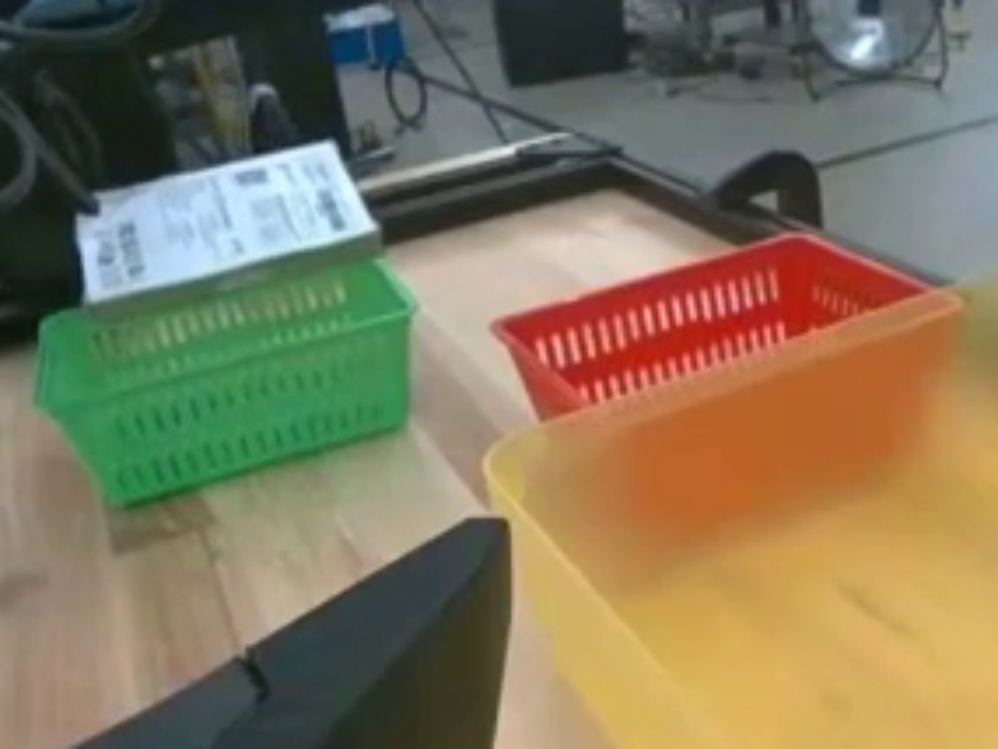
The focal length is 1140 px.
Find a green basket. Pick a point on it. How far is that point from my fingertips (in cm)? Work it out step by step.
Where the fingertips would meet: pixel (780, 559), depth ≈ 10.9 cm
Green basket: pixel (194, 390), depth ≈ 45.9 cm
Forward = object depth - fingertip depth = 45.9 - 10.9 = 35.0 cm
Right of the fingertips ≈ -20.3 cm
Down from the fingertips ≈ -0.8 cm
Straight-line distance = √(forward² + right² + down²) = √(35.0² + (-20.3)² + (-0.8)²) = 40.5 cm
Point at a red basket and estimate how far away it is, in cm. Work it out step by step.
Pixel: (702, 316)
Edge pixels: (518, 371), (874, 264)
Span in pixels = √((874 - 518)² + (371 - 264)²) = 372 px
Actual span ≈ 15.4 cm
Depth = focal length · actual span / span in pixels = 1140 · 15.4 / 372 = 47.2 cm
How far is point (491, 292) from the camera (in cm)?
65.0
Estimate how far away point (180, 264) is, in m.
0.461
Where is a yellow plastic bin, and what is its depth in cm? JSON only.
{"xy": [793, 642], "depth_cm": 35.0}
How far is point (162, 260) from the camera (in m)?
0.461
